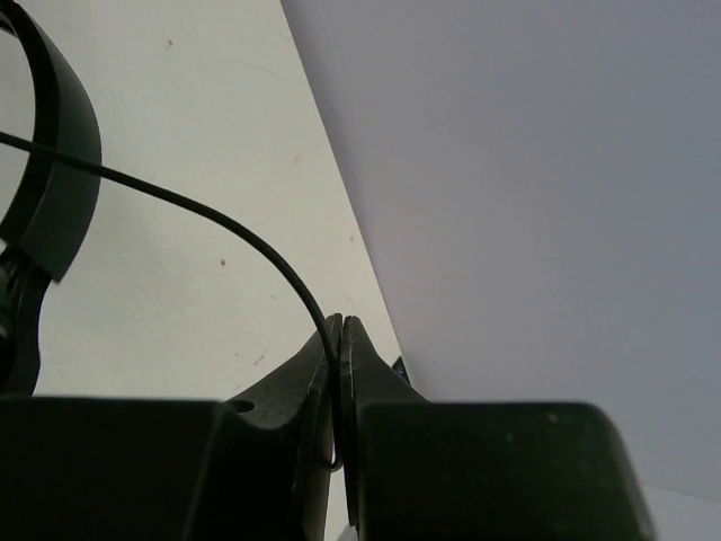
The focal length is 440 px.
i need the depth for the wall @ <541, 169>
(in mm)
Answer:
~454 mm
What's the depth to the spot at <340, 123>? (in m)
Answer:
~0.559 m
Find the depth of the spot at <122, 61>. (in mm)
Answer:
~367 mm
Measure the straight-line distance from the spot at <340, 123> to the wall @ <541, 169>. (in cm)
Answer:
~25.1 cm
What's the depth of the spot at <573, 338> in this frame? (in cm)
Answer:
~52.7 cm
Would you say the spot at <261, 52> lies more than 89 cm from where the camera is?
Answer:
No
